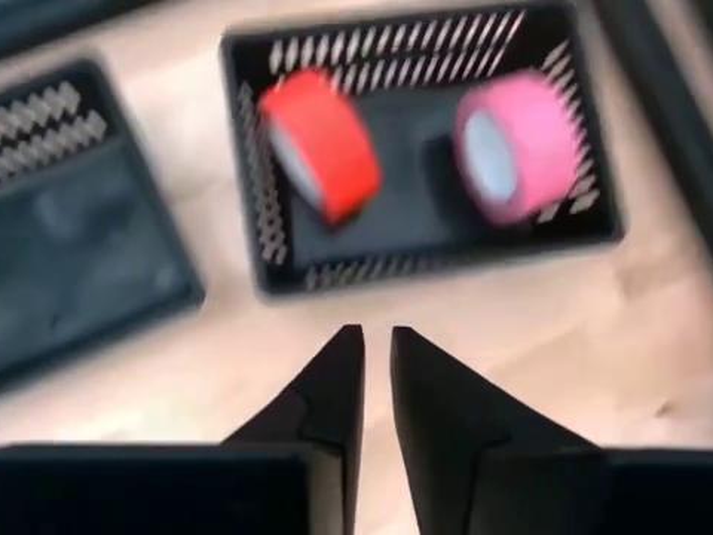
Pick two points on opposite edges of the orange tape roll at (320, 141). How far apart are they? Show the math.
True size ≈ 6.1 cm
Edge pixels: (285, 80), (359, 209)
Size in pixels = sqrt((359 - 285)^2 + (209 - 80)^2) = 149 px
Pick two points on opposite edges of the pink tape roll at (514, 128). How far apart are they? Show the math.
True size ≈ 5.7 cm
Edge pixels: (461, 173), (569, 119)
Size in pixels = sqrt((569 - 461)^2 + (173 - 119)^2) = 121 px
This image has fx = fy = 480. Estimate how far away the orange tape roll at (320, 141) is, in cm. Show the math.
Distance = focal length * true size / size in pixels = 480 * 6.1 / 149 = 19.7 cm
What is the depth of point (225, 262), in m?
0.244
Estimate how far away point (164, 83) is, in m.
0.249
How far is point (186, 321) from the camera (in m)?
0.240
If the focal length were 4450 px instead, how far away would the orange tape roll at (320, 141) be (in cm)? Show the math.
Distance = focal length * true size / size in pixels = 4450 * 6.1 / 149 = 182.2 cm
